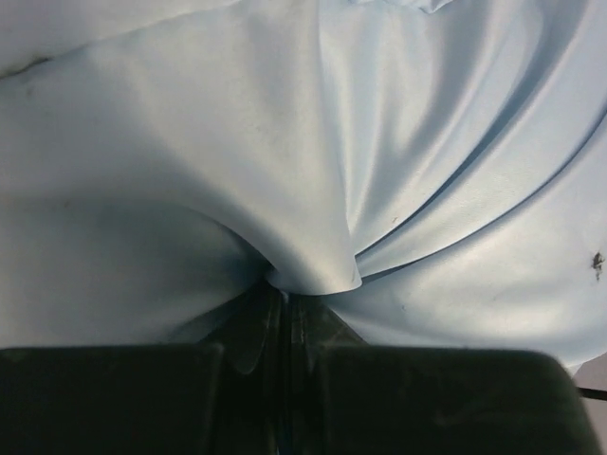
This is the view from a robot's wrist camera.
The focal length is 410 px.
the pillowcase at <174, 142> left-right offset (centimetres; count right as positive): -3
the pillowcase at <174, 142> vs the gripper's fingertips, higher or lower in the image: higher
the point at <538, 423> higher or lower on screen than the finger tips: lower
